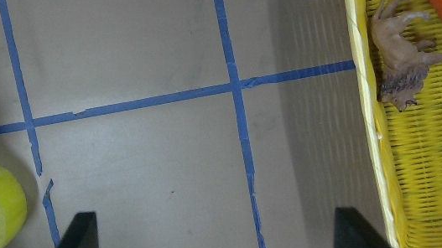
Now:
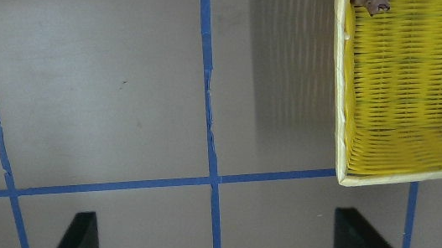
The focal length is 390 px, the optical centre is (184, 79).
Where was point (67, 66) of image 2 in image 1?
[119, 181]
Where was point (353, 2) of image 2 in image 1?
[380, 100]
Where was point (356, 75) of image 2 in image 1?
[397, 167]
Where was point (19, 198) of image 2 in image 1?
out of view
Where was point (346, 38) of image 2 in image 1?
[379, 137]
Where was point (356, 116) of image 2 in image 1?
[405, 208]
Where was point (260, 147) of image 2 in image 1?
[312, 246]
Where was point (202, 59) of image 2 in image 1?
[243, 163]
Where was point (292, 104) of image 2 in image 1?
[338, 200]
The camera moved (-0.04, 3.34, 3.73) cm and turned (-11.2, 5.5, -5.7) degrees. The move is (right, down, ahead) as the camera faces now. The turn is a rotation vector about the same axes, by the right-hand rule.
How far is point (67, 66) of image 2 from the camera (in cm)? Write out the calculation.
In image 1: (119, 181)
Lens distortion: small
Corrected for the turn = (119, 181) rotated by (11.2, -5.5, 5.7) degrees = (76, 95)
Shift in y = 95 − 66 = 29 px
Pixels from centre = 95 − 79 = 16 px
Depth = (focal length × move down − pixels from centre × move ahead) / shift = (390 × 3.34 − 16 × 3.73) / 29 = (1302.6 − 59.68) / 29 = 1242.92 / 29 = 42.9 cm
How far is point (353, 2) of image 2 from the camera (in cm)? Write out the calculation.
In image 1: (380, 100)
Lens distortion: small
Corrected for the turn = (380, 100) rotated by (11.2, -5.5, 5.7) degrees = (337, 41)
Shift in y = 41 − 2 = 39 px
Pixels from centre = 41 − 79 = -38 px
Depth = (focal length × move down − pixels from centre × move ahead) / shift = (390 × 3.34 − (-38) × 3.73) / 39 = (1302.6 − (-141.74)) / 39 = 1444.34 / 39 = 37.0 cm
